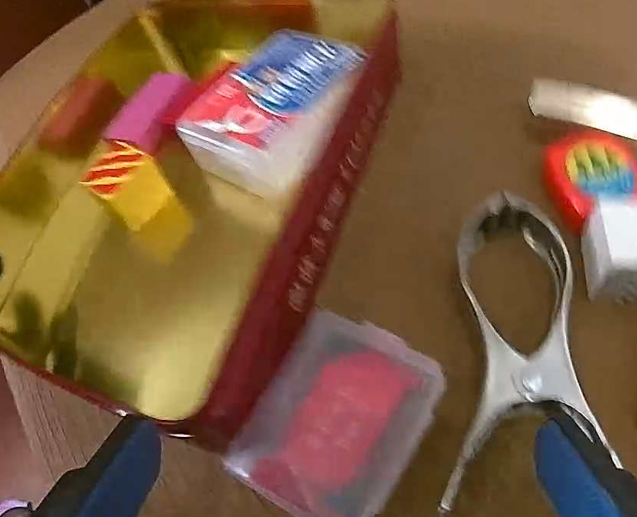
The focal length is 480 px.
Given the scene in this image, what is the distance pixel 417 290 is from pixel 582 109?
0.113 meters

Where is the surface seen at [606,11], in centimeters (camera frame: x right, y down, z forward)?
(19.2, -17.2, 24.6)

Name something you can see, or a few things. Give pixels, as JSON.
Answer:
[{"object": "clear plastic box", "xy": [351, 402]}]

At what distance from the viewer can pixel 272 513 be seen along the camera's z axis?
14.1 centimetres

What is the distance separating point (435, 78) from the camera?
23.6 cm

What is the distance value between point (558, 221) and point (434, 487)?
0.113 meters

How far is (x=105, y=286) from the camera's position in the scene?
0.703ft

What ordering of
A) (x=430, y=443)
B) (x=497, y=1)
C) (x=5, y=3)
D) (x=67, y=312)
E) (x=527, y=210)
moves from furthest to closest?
1. (x=5, y=3)
2. (x=497, y=1)
3. (x=67, y=312)
4. (x=527, y=210)
5. (x=430, y=443)

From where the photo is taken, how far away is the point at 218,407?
0.127 meters

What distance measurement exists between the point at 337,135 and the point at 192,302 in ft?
0.300

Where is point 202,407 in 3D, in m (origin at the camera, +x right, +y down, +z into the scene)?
(-0.032, 0.040, 0.122)

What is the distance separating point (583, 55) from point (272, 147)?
188 mm

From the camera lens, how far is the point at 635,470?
0.390 feet

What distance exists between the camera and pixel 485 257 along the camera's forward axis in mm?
173

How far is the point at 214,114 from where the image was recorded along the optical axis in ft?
0.696

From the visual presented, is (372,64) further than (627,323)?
Yes

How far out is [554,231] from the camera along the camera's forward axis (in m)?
0.162

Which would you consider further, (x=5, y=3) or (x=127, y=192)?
(x=5, y=3)
